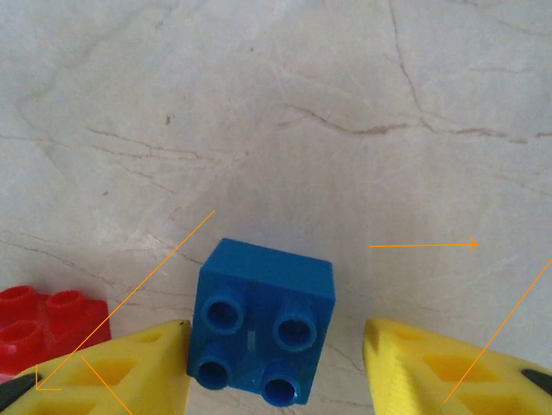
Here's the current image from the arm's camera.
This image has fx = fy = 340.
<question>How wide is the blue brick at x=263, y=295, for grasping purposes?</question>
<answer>About 30 mm</answer>
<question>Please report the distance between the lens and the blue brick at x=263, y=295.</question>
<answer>About 75 mm</answer>
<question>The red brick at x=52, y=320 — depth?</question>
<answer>About 92 mm</answer>
